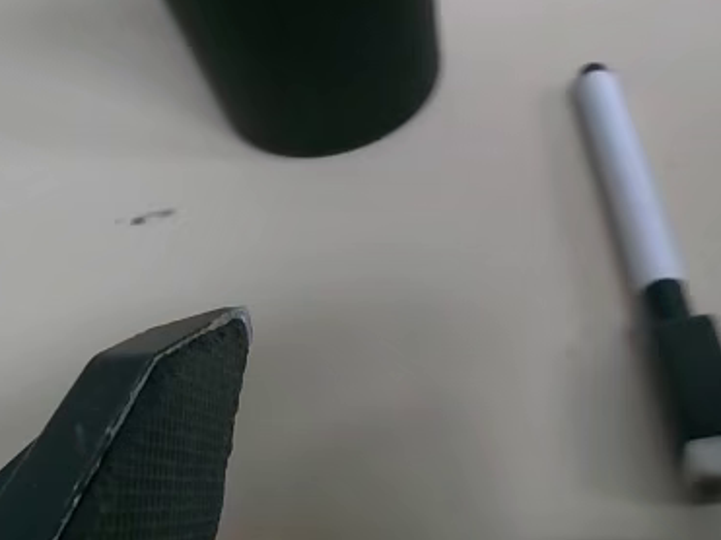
Operator: Measure how far the spot at pixel column 238, row 342 and the spot at pixel column 583, row 202 are from each other.
Options: 0.02 m | 0.09 m | 0.05 m | 0.01 m
Robot: 0.09 m
Operator: The spot at pixel column 576, row 282 and the spot at pixel column 393, row 162: how much farther off is the second one?
Options: 0.04 m | 0.33 m | 0.16 m | 0.08 m
Robot: 0.04 m
Operator: Which has the lower depth value, the spot at pixel column 405, row 136 or the spot at pixel column 238, row 342?
Options: the spot at pixel column 405, row 136 | the spot at pixel column 238, row 342
Robot: the spot at pixel column 238, row 342
Operator: At what distance from the camera does the spot at pixel column 562, row 181 appear?
Options: 0.10 m | 0.17 m | 0.31 m
Robot: 0.17 m
Operator: depth from camera for the spot at pixel column 583, row 202
Options: 0.02 m | 0.17 m | 0.05 m | 0.09 m
Robot: 0.17 m
Operator: What is the distance between the camera and the spot at pixel column 393, row 86?
Options: 0.05 m | 0.07 m | 0.12 m | 0.19 m
Robot: 0.19 m
